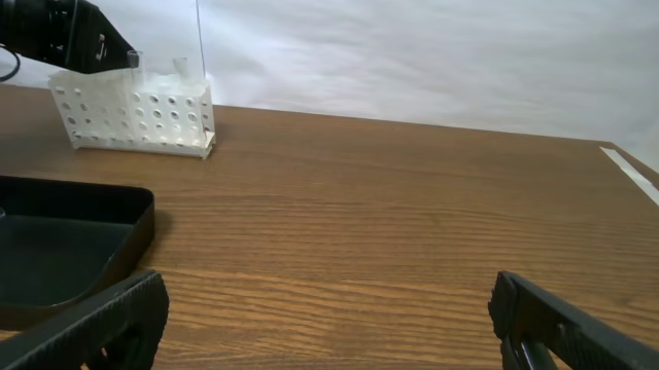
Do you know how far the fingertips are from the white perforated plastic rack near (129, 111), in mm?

431

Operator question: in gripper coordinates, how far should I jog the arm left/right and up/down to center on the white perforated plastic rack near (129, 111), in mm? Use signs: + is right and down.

[-258, 42]

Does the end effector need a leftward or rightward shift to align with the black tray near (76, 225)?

left

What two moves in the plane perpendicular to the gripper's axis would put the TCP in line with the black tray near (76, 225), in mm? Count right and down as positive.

[-254, 117]

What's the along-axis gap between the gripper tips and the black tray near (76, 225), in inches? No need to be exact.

8

